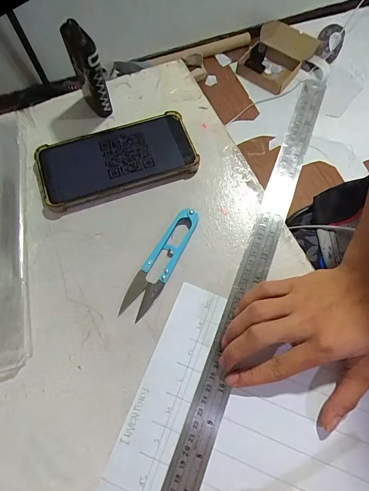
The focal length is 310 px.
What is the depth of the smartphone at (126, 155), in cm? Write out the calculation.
Edge pixels: (38, 182), (190, 139)
Physical size across the view ≈ 17.1 cm
Size in pixels = √((190 - 38)² + (182 - 139)²) = 158 px
Distance from the camera = focal length × physical size / size in pixels = 310 × 17.1 / 158 = 33.6 cm
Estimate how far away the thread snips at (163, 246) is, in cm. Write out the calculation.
Edge pixels: (184, 209), (120, 315)
Physical size across the view ≈ 12.1 cm
Size in pixels = √((184 - 120)² + (315 - 209)²) = 124 px
Distance from the camera = focal length × physical size / size in pixels = 310 × 12.1 / 124 = 30.2 cm
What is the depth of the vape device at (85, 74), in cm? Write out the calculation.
Edge pixels: (69, 18), (105, 118)
Physical size across the view ≈ 11.1 cm
Size in pixels = √((105 - 69)² + (118 - 18)²) = 106 px
Distance from the camera = focal length × physical size / size in pixels = 310 × 11.1 / 106 = 32.5 cm
